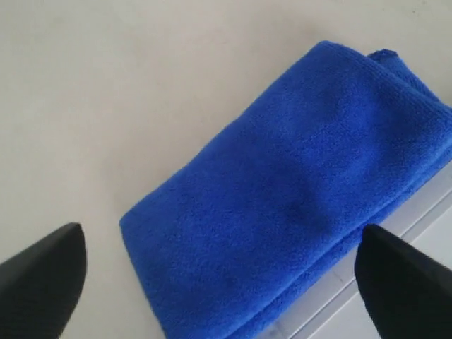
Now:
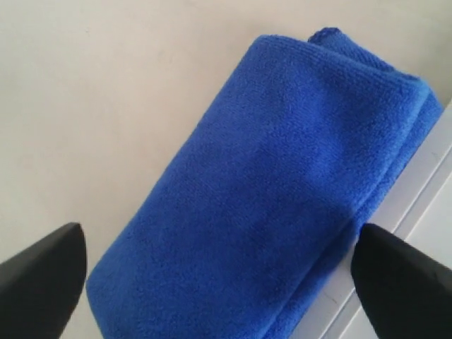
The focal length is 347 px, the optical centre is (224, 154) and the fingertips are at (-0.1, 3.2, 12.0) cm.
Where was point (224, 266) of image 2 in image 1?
[257, 231]
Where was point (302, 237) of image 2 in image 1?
[330, 222]
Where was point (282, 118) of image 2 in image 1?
[334, 119]
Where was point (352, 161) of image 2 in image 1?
[386, 169]
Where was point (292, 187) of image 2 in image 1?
[330, 179]
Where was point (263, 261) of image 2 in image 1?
[293, 234]
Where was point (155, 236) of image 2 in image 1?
[198, 194]
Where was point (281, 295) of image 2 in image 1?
[303, 265]
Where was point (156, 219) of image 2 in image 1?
[201, 180]
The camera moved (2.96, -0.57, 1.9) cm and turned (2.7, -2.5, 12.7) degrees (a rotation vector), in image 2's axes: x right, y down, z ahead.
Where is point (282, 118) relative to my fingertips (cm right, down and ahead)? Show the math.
Match in image 1: (334, 119)
Lens distortion: small
Corrected for the turn = (334, 119) rotated by (-2.7, 2.5, -12.7) degrees = (341, 110)
Shift in x = 341 − 282 = 59 px
Pixels from centre = 341 − 224 = 117 px
Depth = (focal length × move right − pixels from centre × move ahead) ÷ shift = (347 × 2.96 − 117 × 1.9) ÷ 59 = (1027.12 − 222.3) ÷ 59 = 804.82 ÷ 59 = 13.6 cm
Right of the camera = (x − centre x) × depth ÷ focal length = (282 − 224) × 13.6 ÷ 347 = 2.3 cm
Down from the camera = (y − centre y) × depth ÷ focal length = (118 − 154) × 13.6 ÷ 347 = -1.4 cm
Offset = (right, down, depth) − fingertips = (2.3, -1.4, 13.6) − (-0.1, 3.2, 12.0) = (2.4, -4.6, 1.6) cm
Between the fingers? no
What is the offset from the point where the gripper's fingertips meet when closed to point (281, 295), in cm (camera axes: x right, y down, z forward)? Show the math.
Match in image 1: (303, 265)
Lens distortion: small
Corrected for the turn = (303, 265) rotated by (-2.7, 2.5, -12.7) degrees = (345, 262)
Shift in x = 345 − 281 = 64 px
Pixels from centre = 345 − 224 = 121 px
Depth = (focal length × move right − pixels from centre × move ahead) ÷ shift = (347 × 2.96 − 121 × 1.9) ÷ 64 = (1027.12 − 229.9) ÷ 64 = 797.22 ÷ 64 = 12.5 cm
Right of the camera = (x − centre x) × depth ÷ focal length = (281 − 224) × 12.5 ÷ 347 = 2.1 cm
Down from the camera = (y − centre y) × depth ÷ focal length = (295 − 154) × 12.5 ÷ 347 = 5.1 cm
Offset = (right, down, depth) − fingertips = (2.1, 5.1, 12.5) − (-0.1, 3.2, 12.0) = (2.2, 1.9, 0.5) cm
Between the fingers? no
